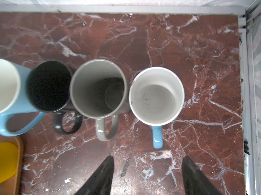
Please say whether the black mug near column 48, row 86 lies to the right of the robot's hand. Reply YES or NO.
NO
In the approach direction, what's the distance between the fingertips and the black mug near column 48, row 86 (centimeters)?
~13.4 centimeters
